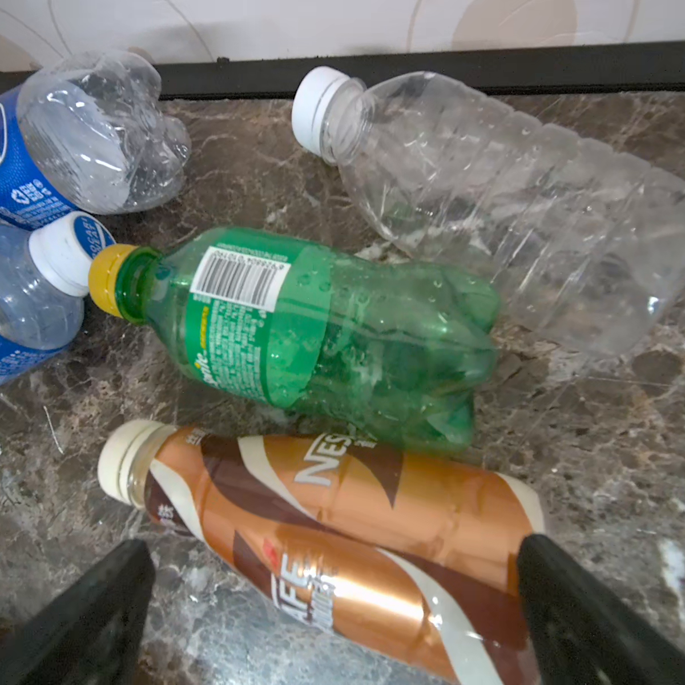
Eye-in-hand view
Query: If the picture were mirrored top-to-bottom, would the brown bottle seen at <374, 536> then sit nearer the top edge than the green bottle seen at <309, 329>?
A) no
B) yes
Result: B) yes
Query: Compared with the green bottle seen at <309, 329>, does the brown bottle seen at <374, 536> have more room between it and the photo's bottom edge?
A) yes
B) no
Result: B) no
